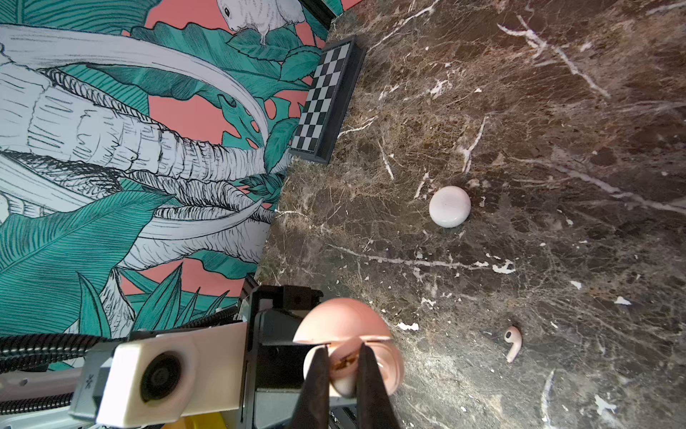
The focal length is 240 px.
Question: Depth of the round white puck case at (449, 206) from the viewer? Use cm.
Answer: 30 cm

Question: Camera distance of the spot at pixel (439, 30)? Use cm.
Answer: 39 cm

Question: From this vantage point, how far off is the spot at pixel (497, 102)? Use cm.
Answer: 30 cm

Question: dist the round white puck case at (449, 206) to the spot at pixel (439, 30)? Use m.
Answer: 0.29 m

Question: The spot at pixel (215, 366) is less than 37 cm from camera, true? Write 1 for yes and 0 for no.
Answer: 1

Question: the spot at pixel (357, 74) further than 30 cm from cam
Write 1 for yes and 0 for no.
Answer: 1

